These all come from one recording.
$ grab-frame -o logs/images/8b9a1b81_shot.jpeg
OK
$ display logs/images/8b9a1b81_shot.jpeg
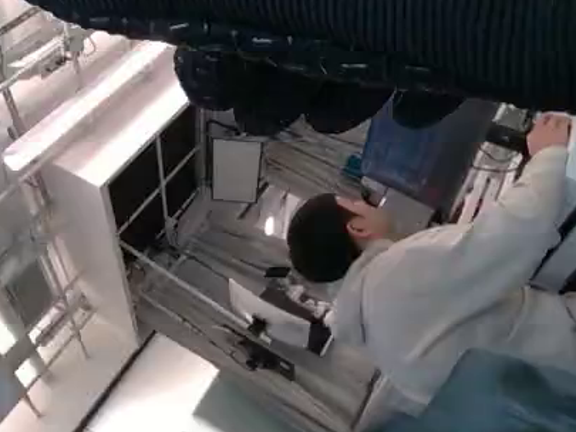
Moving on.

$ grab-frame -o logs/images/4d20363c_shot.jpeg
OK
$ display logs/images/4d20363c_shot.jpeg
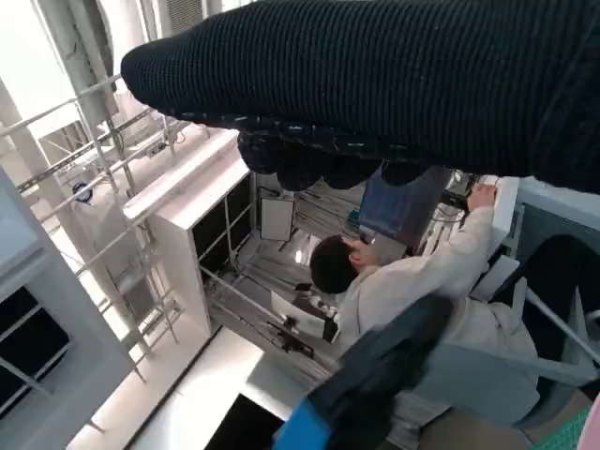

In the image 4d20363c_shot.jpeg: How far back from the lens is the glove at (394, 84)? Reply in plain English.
The glove at (394, 84) appears at a camera distance of 62 mm.
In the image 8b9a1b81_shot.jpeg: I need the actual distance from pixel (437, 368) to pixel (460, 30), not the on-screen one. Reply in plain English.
The distance of pixel (437, 368) from pixel (460, 30) is about 951 mm.
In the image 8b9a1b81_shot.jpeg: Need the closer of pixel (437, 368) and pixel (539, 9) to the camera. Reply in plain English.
In the depth comparison of pixel (437, 368) and pixel (539, 9), the closer one is pixel (539, 9).
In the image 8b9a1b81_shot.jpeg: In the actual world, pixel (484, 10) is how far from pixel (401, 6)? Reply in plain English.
Pixel (484, 10) and pixel (401, 6) are 9 mm apart.
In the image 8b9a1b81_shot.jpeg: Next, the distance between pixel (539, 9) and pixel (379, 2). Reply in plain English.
The segment joining pixel (539, 9) and pixel (379, 2) has a length of 17 mm.
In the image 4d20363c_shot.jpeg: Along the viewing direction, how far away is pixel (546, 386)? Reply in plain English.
Seen from the camera, pixel (546, 386) lies at a depth of 1028 mm.
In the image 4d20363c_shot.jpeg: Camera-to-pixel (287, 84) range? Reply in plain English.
Pixel (287, 84) lies at roughly 68 mm from the camera.
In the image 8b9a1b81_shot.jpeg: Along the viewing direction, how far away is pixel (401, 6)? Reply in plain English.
Pixel (401, 6) lies at roughly 65 mm from the camera.
